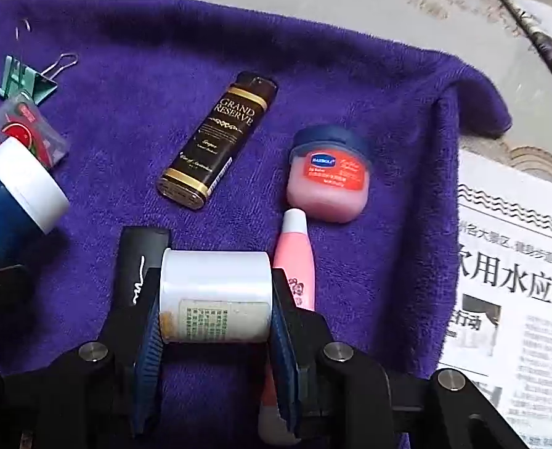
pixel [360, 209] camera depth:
148 mm.
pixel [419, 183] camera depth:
152 mm.
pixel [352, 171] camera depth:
149 mm.
